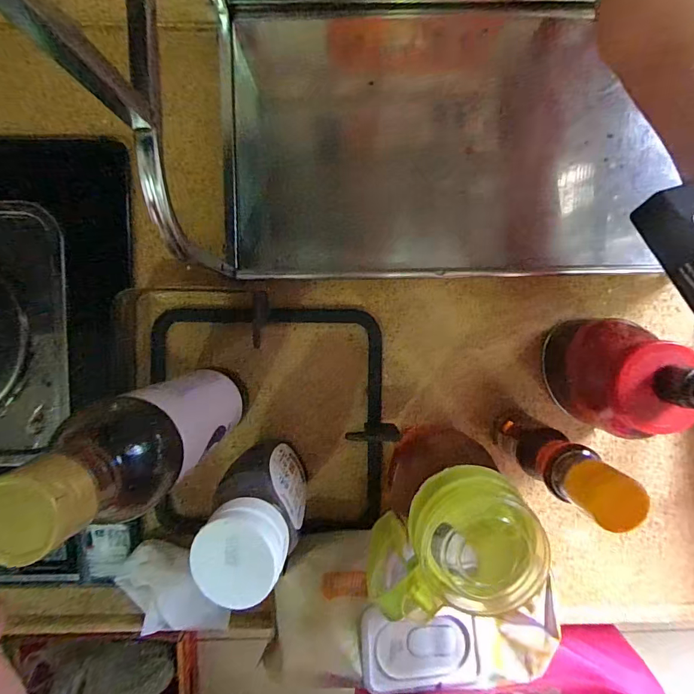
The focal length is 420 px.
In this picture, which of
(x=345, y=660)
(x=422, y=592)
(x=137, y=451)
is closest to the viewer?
(x=137, y=451)

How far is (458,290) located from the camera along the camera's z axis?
383mm

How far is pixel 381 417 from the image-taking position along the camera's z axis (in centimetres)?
38.7

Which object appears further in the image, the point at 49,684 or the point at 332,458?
the point at 49,684

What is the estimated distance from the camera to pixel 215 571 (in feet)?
0.76

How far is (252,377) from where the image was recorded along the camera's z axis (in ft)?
1.27

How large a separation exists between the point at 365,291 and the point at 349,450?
0.15 m

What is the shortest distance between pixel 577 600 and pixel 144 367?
46.2cm

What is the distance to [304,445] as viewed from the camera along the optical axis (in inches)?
15.41

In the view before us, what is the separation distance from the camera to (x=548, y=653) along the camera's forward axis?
327 millimetres

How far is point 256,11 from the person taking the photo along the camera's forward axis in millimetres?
345

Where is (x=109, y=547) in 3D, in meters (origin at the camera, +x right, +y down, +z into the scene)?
(-0.216, 0.182, 0.382)

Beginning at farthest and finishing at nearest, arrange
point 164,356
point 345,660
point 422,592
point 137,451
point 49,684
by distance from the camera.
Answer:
point 49,684 → point 164,356 → point 345,660 → point 422,592 → point 137,451

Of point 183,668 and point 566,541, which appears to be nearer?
point 566,541

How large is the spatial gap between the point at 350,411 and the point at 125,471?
0.716 feet

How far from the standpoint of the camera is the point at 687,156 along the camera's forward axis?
0.23 meters

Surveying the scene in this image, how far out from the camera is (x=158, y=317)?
38.2 cm

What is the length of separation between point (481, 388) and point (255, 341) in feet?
0.70

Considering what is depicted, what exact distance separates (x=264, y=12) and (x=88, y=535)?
480 millimetres

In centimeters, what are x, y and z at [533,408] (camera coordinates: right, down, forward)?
(17.4, 5.8, 39.0)

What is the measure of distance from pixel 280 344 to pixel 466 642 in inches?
11.43

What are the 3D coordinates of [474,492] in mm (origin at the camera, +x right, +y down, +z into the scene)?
(77, 87, 251)

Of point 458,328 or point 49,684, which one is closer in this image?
point 458,328
